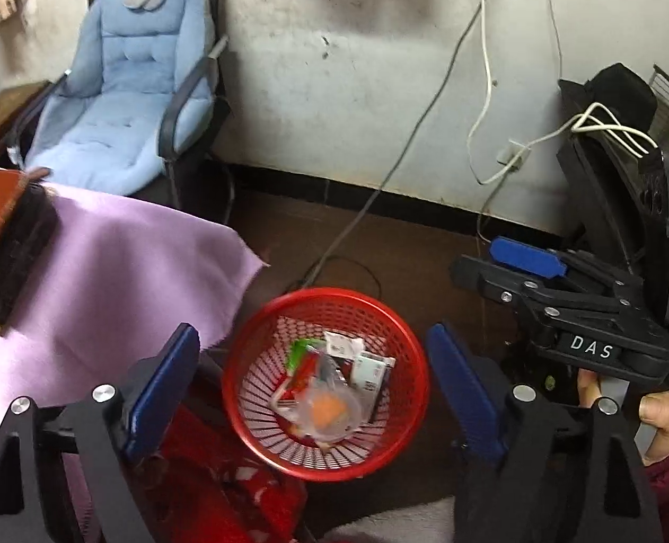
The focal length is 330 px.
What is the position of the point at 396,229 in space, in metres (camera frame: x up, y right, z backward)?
(0.142, 0.212, -1.098)

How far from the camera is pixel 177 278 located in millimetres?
184

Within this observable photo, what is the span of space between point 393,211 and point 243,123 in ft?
1.850

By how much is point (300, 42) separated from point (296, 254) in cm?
62.1

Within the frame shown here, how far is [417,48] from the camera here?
0.619m

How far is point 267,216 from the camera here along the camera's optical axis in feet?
3.512

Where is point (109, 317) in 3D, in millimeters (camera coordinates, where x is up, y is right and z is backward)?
(-27, -119, -144)

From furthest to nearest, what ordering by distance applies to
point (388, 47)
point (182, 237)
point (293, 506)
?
point (388, 47), point (293, 506), point (182, 237)

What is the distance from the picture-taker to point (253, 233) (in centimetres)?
103.5

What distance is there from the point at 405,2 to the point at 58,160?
2.987 ft

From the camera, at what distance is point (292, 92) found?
776mm

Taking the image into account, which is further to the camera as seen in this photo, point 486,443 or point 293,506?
point 293,506

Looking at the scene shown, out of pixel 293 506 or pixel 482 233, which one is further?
pixel 482 233

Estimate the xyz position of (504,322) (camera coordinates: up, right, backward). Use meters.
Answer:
(-0.175, 0.553, -0.954)

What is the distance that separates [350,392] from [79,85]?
0.999 metres

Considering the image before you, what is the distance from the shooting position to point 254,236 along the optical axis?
40.57 inches

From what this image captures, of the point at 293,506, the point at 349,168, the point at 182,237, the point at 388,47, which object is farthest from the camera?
the point at 349,168

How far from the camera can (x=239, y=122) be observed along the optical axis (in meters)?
0.873

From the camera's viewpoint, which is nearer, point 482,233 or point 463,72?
point 463,72

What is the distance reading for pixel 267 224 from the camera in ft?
3.466

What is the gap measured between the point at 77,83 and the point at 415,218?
1160 millimetres

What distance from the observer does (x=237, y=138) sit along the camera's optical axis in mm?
920

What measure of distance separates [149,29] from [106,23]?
0.154m
